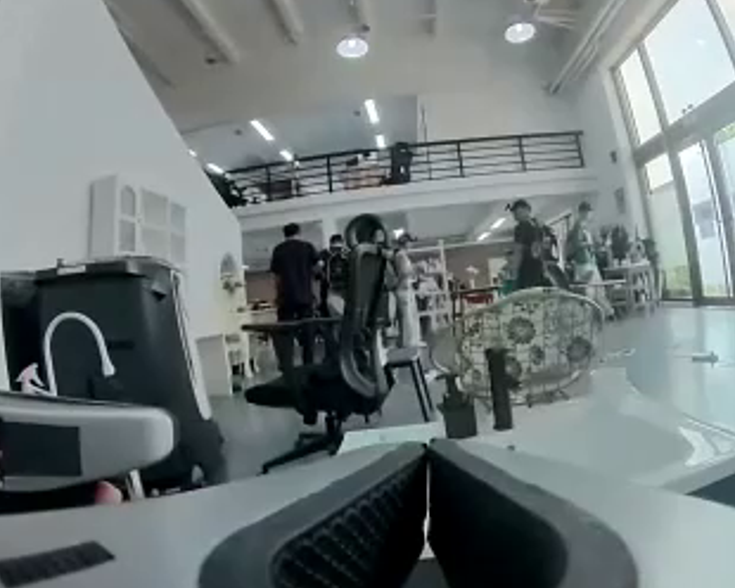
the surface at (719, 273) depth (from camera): 3.1 meters
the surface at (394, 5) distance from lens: 4.9 meters
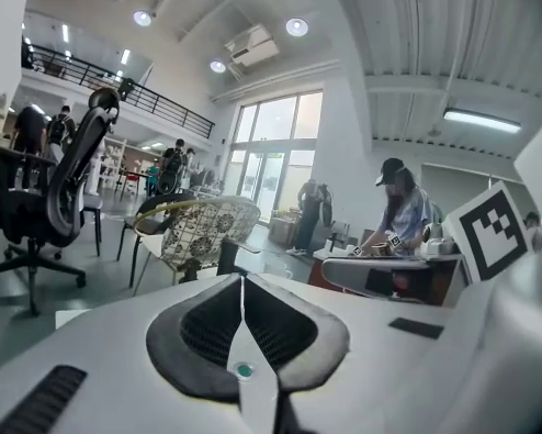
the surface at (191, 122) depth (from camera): 4.7 meters
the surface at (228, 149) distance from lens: 5.2 meters
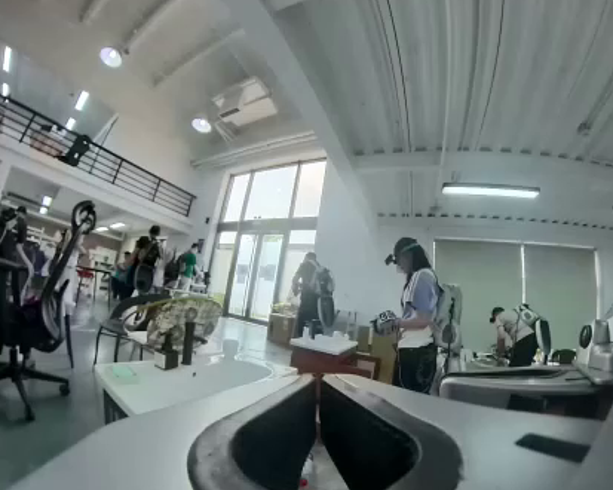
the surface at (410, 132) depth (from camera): 2.1 meters
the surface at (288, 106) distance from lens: 4.9 meters
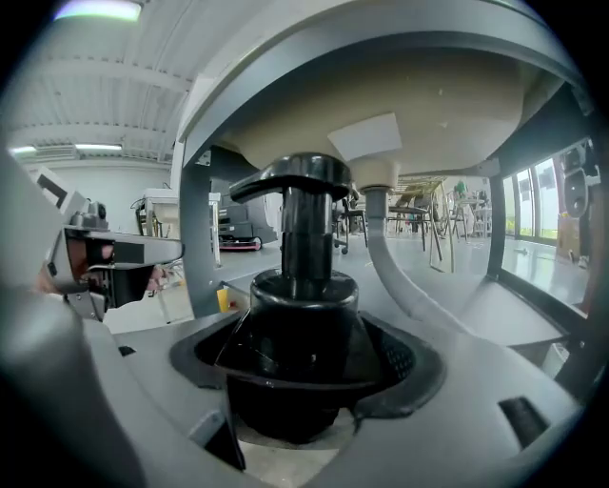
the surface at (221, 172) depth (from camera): 0.3 meters
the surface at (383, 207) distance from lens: 0.2 meters
